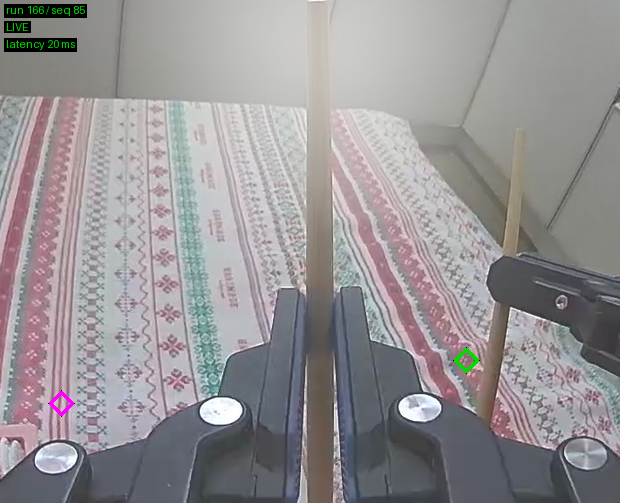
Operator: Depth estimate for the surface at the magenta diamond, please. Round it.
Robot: It's about 31 cm away.
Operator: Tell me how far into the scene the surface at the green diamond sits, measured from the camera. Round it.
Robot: Roughly 41 cm from the viewpoint.
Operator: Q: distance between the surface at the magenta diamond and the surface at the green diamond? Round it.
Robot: About 30 cm apart.
